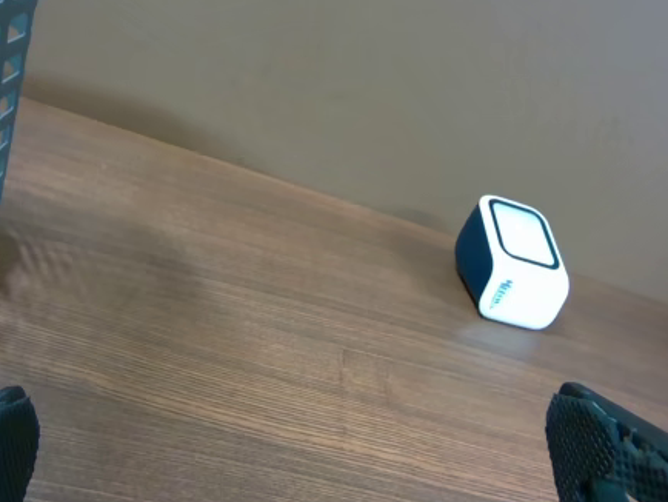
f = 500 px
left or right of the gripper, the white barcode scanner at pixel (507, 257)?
right

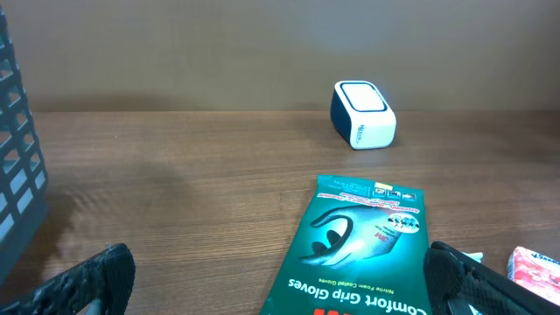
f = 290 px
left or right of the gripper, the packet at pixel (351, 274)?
right

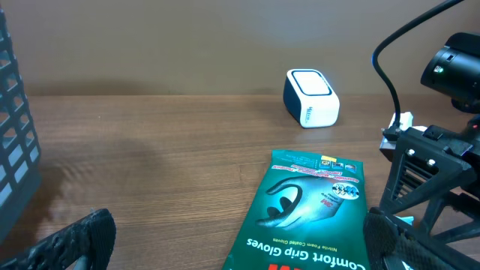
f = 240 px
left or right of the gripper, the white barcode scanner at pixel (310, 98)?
right

